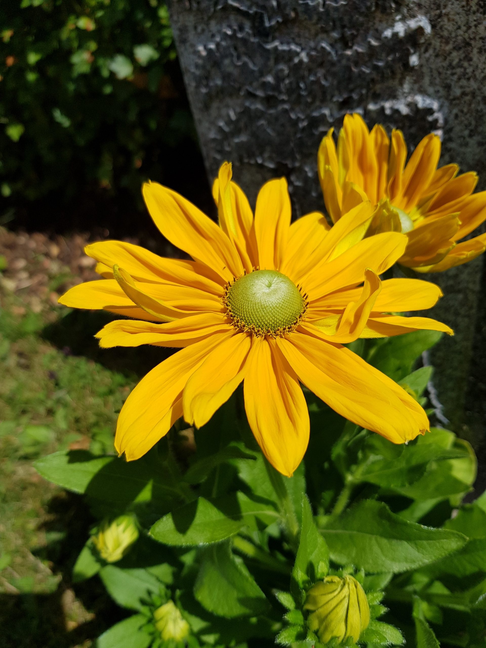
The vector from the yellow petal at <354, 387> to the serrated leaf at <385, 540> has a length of 7.1 centimetres.
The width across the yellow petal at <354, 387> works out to 1.6 centimetres.
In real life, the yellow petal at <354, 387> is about 4.8 centimetres long.
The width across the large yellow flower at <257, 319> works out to 11.9 centimetres.
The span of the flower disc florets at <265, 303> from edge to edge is 2.6 centimetres.
